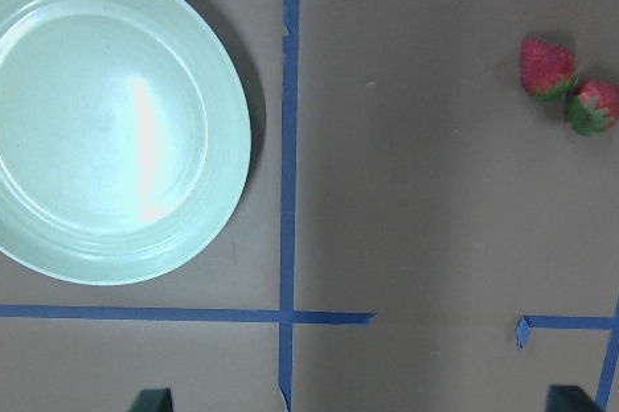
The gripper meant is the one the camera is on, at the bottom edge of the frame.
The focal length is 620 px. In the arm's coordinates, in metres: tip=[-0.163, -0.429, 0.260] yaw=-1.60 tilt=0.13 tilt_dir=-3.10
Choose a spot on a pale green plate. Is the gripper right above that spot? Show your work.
Pale green plate: at (83, 106)
Where the gripper would land: (335, 180)
Offset right in the image ≈ -0.157 m
Offset up in the image ≈ 0.051 m
Image right, in the arm's axes = (cos(yaw), sin(yaw)) = (cos(-1.60), sin(-1.60)) = (-0.029, -1.000)
Image up, in the arm's axes = (-sin(yaw), cos(yaw)) = (1.000, -0.029)
Move = offset right × image right + offset up × image up = -0.157 × (-0.029, -1.000) + 0.051 × (1.000, -0.029) = (0.056, 0.156) m
Goal = tip + move = (-0.163, -0.429) + (0.056, 0.156) = (-0.107, -0.273) m
Distance to move = √(0.056² + 0.156²) = 0.166 m
Lined up (within 0.02 m)? 0.166 ≥ 0.02, so no
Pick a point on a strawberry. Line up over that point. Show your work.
Strawberry: at (548, 69)
Where the gripper would land: (335, 180)
Offset right in the image ≈ 0.123 m
Offset up in the image ≈ 0.071 m
Image right, in the arm's axes = (cos(yaw), sin(yaw)) = (cos(-1.60), sin(-1.60)) = (-0.029, -1.000)
Image up, in the arm's axes = (-sin(yaw), cos(yaw)) = (1.000, -0.029)
Move = offset right × image right + offset up × image up = 0.123 × (-0.029, -1.000) + 0.071 × (1.000, -0.029) = (0.067, -0.125) m
Goal = tip + move = (-0.163, -0.429) + (0.067, -0.125) = (-0.096, -0.554) m
Distance to move = √(0.067² + (-0.125)²) = 0.142 m
Lined up already (within 0.02 m)? 0.142 ≥ 0.02, so no
